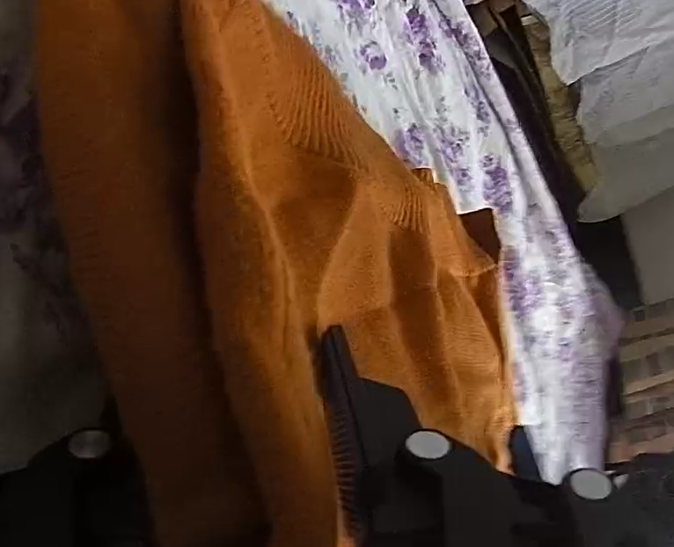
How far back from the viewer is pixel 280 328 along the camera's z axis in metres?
0.086

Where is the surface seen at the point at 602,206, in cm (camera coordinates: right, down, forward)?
(52.7, -11.7, 97.3)

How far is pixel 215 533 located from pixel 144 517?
0.48 inches

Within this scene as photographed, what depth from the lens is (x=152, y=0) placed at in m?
0.100

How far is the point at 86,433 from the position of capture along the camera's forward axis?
0.080 meters

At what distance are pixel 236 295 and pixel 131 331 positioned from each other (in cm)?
1.8

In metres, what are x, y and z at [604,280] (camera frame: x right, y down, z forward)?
(0.562, 0.028, 1.039)

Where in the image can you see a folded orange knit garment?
(267, 197)

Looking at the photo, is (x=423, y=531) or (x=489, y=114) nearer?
(x=423, y=531)

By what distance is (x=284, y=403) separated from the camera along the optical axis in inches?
3.23

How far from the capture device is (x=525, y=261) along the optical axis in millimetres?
535

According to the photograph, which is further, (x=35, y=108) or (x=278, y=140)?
(x=278, y=140)

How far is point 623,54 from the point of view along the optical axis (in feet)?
1.995

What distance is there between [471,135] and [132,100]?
37.9cm

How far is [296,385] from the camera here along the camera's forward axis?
3.34 inches

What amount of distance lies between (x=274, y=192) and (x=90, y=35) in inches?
2.67

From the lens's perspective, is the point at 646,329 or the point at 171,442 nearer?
the point at 171,442

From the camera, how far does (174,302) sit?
0.278 ft
